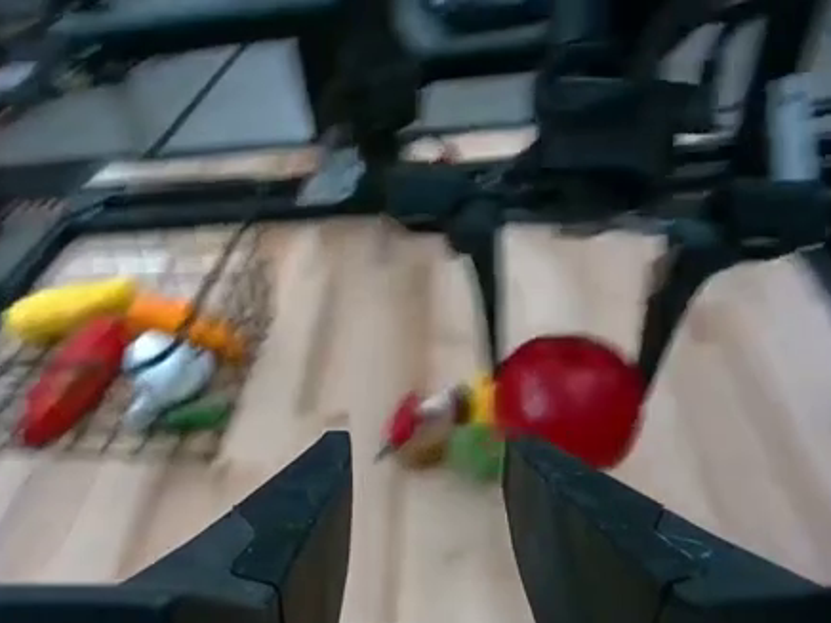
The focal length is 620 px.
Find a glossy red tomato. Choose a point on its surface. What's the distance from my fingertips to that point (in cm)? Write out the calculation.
Where the fingertips would meet: at (430, 456), depth: about 11.0 cm
Glossy red tomato: at (568, 387), depth: about 26.7 cm
Forward = object depth - fingertip depth = 26.7 - 11.0 = 15.7 cm
Right of the fingertips: about 7.4 cm
Down from the fingertips: about -0.2 cm
Total distance = sqrt(forward^2 + right^2 + down^2) = sqrt(15.7^2 + 7.4^2 + (-0.2)^2) = 17.4 cm
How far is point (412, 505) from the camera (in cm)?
38.6
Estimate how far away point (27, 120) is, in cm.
346.6
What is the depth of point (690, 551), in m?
0.064
